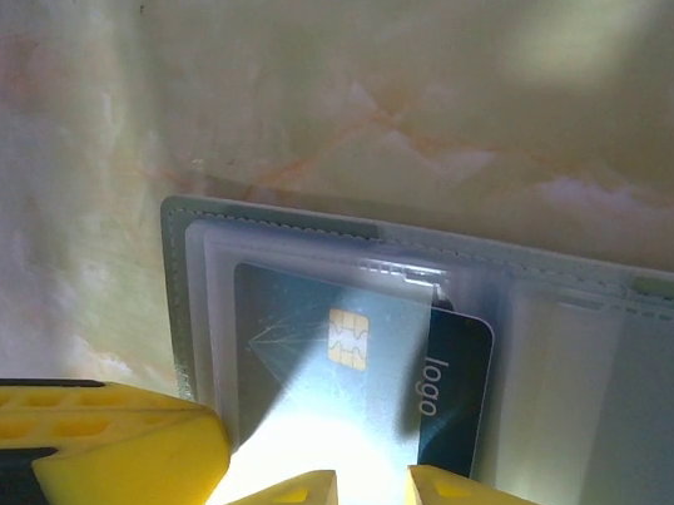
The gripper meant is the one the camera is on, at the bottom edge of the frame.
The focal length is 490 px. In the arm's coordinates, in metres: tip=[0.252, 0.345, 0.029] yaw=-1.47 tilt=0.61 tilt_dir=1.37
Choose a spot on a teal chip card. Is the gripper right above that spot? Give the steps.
Teal chip card: pixel (455, 375)
Spot straight below the gripper: (388, 476)
Offset right in the picture ≈ 0.014 m
Offset up in the picture ≈ 0.025 m
Picture right, in the arm's axes = (cos(yaw), sin(yaw)) = (cos(-1.47), sin(-1.47)) = (0.101, -0.995)
Picture up, in the arm's axes = (-sin(yaw), cos(yaw)) = (0.995, 0.101)
Move = offset right * picture right + offset up * picture up = 0.014 * (0.101, -0.995) + 0.025 * (0.995, 0.101) = (0.026, -0.011) m
Goal = tip + move = (0.252, 0.345) + (0.026, -0.011) = (0.278, 0.334) m
Length of the move = sqrt(0.026^2 + (-0.011)^2) = 0.028 m
Lined up (within 0.02 m)? 0.028 >= 0.02, so no
